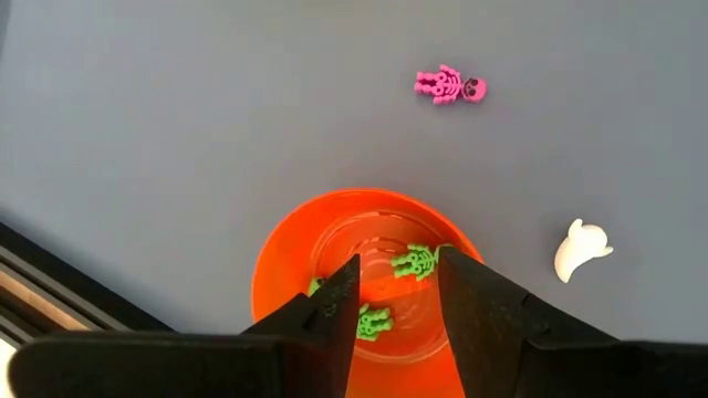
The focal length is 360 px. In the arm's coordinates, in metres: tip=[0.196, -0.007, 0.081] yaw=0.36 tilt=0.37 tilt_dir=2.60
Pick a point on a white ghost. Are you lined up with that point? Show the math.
White ghost: at (583, 247)
Going straight down, the gripper lands at: (413, 228)
Offset right in the image ≈ 0.081 m
Offset up in the image ≈ -0.006 m
Image right, in the arm's axes = (cos(yaw), sin(yaw)) = (cos(0.36), sin(0.36)) = (0.936, 0.352)
Image up, in the arm's axes = (-sin(yaw), cos(yaw)) = (-0.352, 0.936)
Move = offset right · image right + offset up · image up = 0.081 · (0.936, 0.352) + (-0.006) · (-0.352, 0.936) = (0.078, 0.023) m
Target = tip + move = (0.196, -0.007) + (0.078, 0.023) = (0.274, 0.016) m
Distance to move = √(0.078² + 0.023²) = 0.081 m
Lined up (within 0.02 m)? 0.081 ≥ 0.02, so no
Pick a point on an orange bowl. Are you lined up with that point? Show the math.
Orange bowl: at (365, 221)
Going straight down, the gripper lands at: (413, 228)
Offset right in the image ≈ -0.026 m
Offset up in the image ≈ 0.004 m
Image right, in the arm's axes = (cos(yaw), sin(yaw)) = (cos(0.36), sin(0.36)) = (0.936, 0.352)
Image up, in the arm's axes = (-sin(yaw), cos(yaw)) = (-0.352, 0.936)
Move = offset right · image right + offset up · image up = -0.026 · (0.936, 0.352) + 0.004 · (-0.352, 0.936) = (-0.026, -0.005) m
Target = tip + move = (0.196, -0.007) + (-0.026, -0.005) = (0.170, -0.012) m
Distance to move = √((-0.026)² + (-0.005)²) = 0.026 m
Lined up (within 0.02 m)? 0.026 ≥ 0.02, so no
